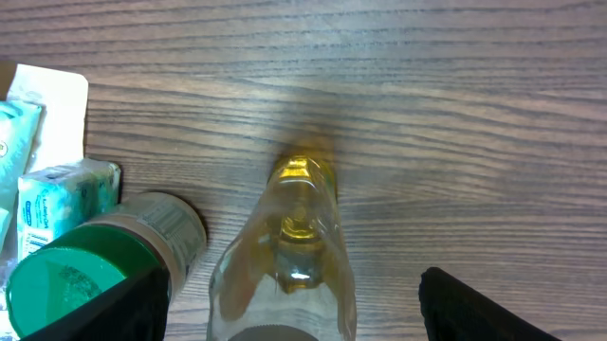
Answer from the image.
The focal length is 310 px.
Relative to the end effector, the small teal pack at <68, 192> falls on the left.
The distance from the fingertips to the green lid is 96 mm.
The axial distance from the jaws to the small teal pack at <68, 192> is 73 mm.
